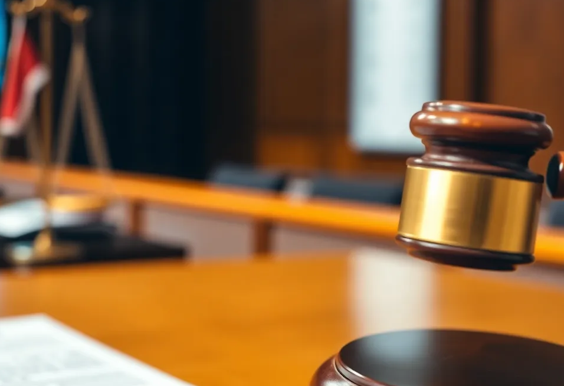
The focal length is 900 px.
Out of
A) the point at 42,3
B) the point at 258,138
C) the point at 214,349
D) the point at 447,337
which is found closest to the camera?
the point at 447,337

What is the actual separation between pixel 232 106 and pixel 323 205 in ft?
18.8

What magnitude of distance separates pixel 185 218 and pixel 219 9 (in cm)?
557

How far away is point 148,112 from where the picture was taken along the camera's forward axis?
337 inches

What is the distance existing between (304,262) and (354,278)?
148 mm

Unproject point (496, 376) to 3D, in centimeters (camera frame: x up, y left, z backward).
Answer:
(-11, -13, -53)

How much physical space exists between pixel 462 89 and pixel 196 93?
341 cm

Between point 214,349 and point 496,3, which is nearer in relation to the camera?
point 214,349

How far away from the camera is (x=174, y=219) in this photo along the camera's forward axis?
329cm

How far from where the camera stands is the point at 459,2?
19.7 feet

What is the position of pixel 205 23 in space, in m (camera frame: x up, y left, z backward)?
(1.64, 0.75, -8.70)

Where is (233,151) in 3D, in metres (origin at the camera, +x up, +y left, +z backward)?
(0.38, 0.44, -8.30)

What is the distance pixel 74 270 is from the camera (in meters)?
1.42

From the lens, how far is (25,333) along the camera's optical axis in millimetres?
905

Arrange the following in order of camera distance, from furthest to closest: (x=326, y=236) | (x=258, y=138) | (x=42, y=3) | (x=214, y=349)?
(x=258, y=138)
(x=326, y=236)
(x=42, y=3)
(x=214, y=349)

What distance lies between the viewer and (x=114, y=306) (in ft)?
3.52

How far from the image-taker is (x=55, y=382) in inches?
28.7

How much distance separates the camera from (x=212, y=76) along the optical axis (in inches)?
340

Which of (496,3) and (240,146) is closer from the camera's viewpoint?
(496,3)

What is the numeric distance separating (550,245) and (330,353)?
3.22 feet

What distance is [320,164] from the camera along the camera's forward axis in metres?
7.22

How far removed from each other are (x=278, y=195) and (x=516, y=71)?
275 cm
